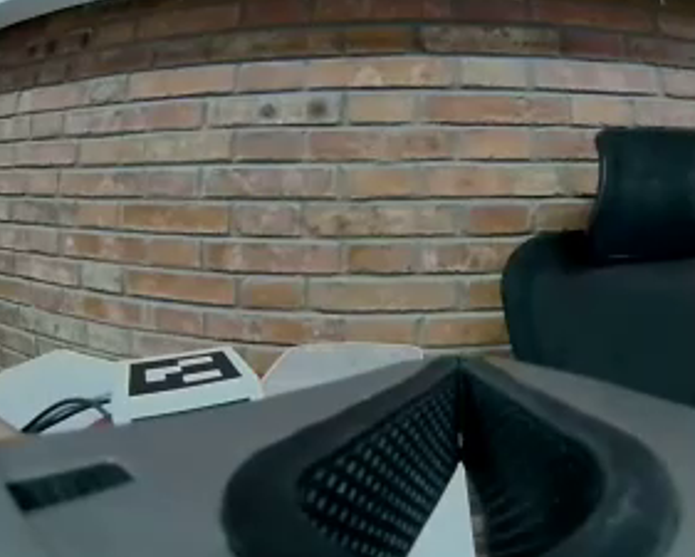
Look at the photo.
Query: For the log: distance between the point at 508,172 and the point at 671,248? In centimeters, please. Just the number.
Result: 25.8
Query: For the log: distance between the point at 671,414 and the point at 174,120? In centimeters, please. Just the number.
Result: 72.3
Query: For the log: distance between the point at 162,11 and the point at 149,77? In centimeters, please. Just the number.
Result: 12.7
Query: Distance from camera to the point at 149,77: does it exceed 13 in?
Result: Yep
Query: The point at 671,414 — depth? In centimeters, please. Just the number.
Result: 6.5
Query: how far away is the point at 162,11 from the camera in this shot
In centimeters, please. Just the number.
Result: 58.1
